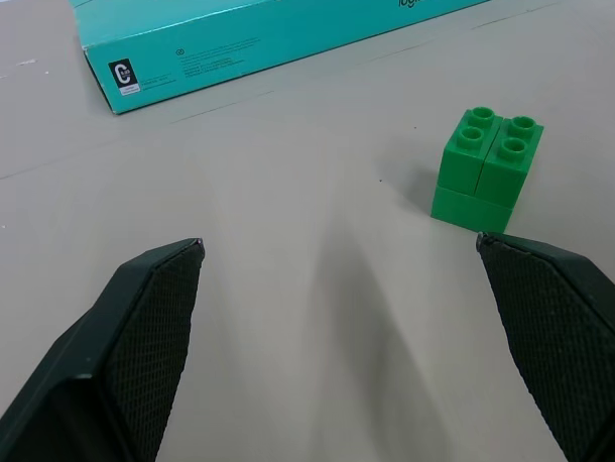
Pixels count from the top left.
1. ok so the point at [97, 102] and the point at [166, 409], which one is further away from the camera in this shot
the point at [97, 102]
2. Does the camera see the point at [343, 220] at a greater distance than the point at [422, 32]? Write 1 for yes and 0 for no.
0
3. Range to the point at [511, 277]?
around 8.6 cm
